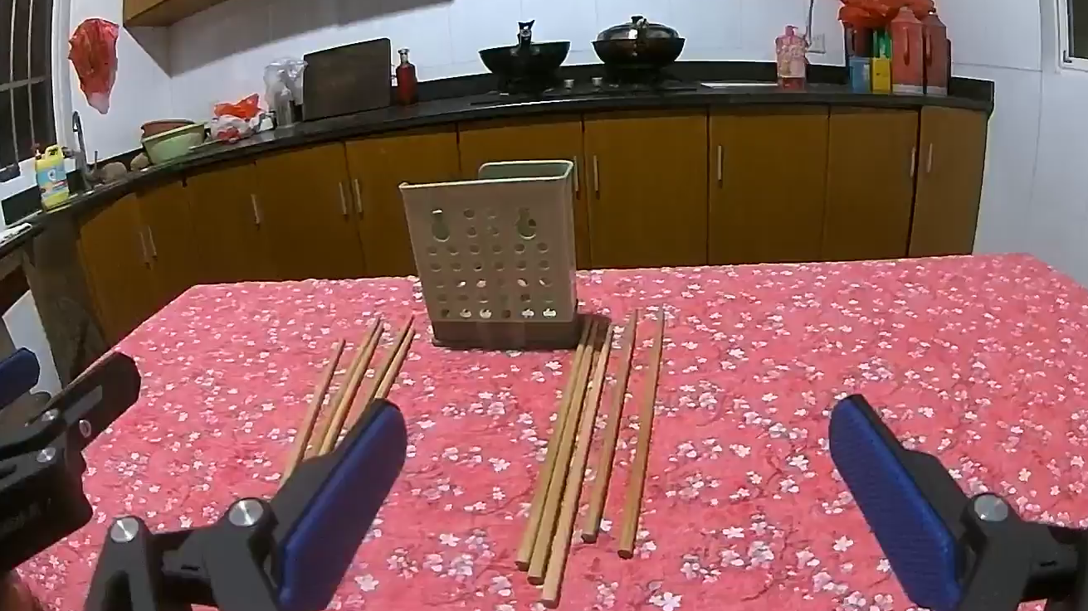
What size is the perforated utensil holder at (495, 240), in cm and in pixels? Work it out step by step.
True span ≈ 15.7 cm
Opposite edges: (486, 164), (491, 348)
Span in the image = √((491 − 486)² + (348 − 164)²) = 184 px
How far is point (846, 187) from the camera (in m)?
1.598
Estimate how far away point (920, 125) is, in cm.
153.7
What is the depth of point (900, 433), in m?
0.283
